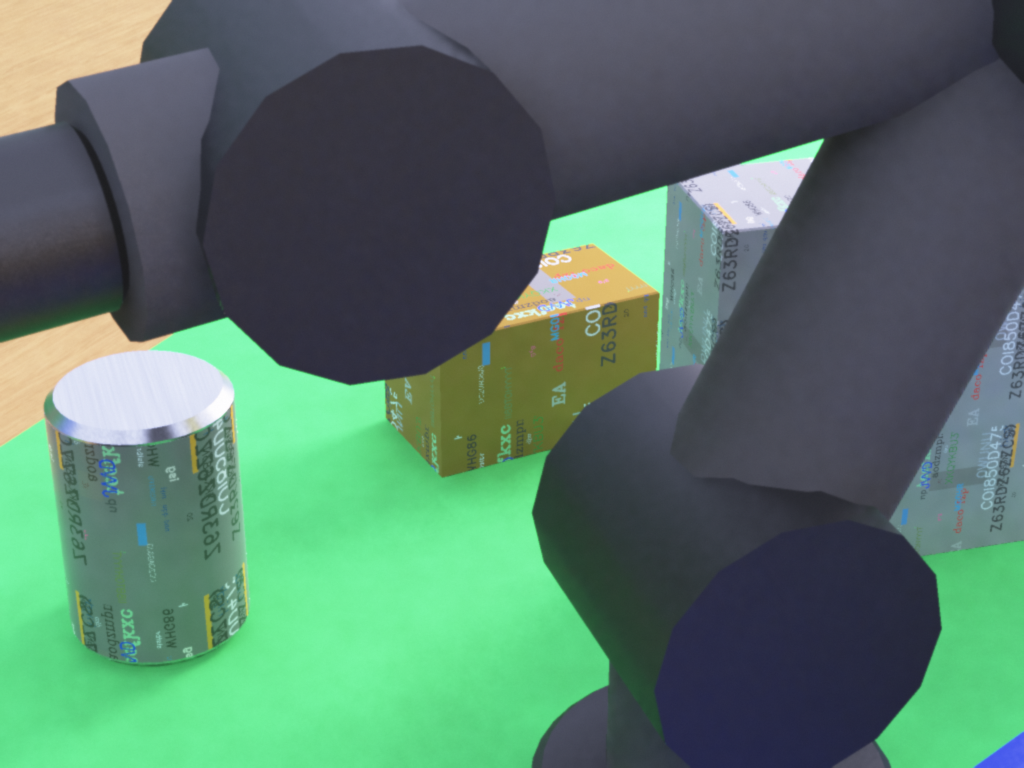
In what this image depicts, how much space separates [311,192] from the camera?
1.643 feet

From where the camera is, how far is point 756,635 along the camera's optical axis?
22.61 inches

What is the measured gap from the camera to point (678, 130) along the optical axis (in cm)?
53.2

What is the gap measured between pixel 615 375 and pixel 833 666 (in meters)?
0.356

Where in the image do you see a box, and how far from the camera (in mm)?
(532, 366), 906 mm

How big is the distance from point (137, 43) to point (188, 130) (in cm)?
389.3

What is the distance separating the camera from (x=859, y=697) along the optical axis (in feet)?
1.972

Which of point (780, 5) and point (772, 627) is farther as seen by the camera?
point (772, 627)

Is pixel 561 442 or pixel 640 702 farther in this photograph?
pixel 561 442

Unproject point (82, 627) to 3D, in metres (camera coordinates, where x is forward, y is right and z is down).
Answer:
(0.779, -0.174, 0.099)

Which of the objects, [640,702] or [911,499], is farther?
[911,499]

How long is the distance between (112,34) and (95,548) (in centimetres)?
373.9

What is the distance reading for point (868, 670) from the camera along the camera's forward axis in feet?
1.959

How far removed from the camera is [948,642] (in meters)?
0.795

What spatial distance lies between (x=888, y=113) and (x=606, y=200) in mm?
85

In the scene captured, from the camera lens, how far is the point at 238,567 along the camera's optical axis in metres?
0.783

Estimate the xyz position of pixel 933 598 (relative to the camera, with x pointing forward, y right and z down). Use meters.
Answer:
(0.593, 0.130, 0.066)

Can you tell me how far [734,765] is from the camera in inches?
23.46
